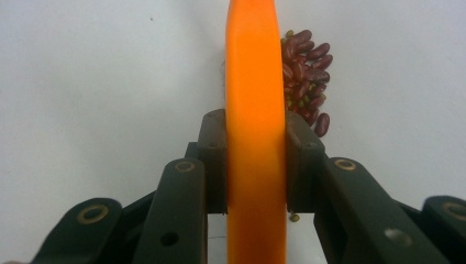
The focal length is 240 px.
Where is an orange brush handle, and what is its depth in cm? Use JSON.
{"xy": [256, 235], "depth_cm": 8.6}
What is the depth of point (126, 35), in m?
0.161
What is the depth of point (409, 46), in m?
0.161
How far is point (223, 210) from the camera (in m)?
0.081
